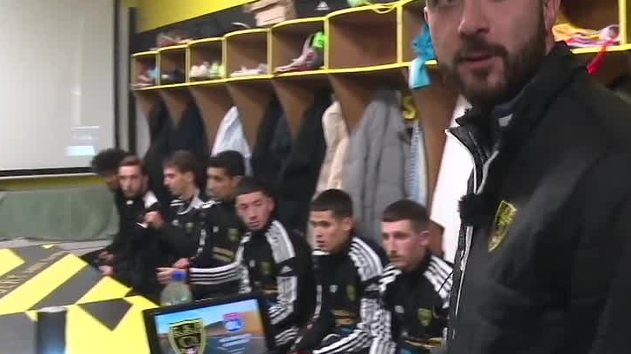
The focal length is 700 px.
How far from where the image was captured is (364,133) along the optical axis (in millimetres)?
3169

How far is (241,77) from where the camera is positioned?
12.8 feet

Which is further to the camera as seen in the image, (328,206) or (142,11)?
(142,11)

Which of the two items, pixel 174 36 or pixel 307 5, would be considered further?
pixel 174 36

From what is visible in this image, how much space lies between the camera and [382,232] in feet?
9.41

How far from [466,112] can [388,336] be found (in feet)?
5.54

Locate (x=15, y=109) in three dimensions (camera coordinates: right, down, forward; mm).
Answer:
(-2211, -508, 5439)

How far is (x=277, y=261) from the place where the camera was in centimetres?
312

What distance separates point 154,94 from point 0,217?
4.52 feet

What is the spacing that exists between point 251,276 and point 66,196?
9.11 feet

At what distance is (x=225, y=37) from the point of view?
4.05 meters

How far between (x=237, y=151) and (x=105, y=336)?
204 cm

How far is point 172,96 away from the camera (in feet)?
16.9

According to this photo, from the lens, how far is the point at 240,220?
3.63 m

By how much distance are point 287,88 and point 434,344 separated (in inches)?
70.5

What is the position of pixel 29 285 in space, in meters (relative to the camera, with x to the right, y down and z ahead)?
(-1.12, 0.42, 2.93)

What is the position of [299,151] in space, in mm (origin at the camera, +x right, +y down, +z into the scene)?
(-79, -130, 3549)

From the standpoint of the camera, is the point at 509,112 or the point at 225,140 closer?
the point at 509,112

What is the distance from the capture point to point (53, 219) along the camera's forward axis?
5440 mm

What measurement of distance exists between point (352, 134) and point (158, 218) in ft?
4.30

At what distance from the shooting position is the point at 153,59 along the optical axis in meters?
5.51

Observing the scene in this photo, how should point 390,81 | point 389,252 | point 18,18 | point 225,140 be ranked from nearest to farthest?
point 389,252 → point 390,81 → point 225,140 → point 18,18

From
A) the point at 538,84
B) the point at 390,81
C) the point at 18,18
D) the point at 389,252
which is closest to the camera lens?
the point at 538,84
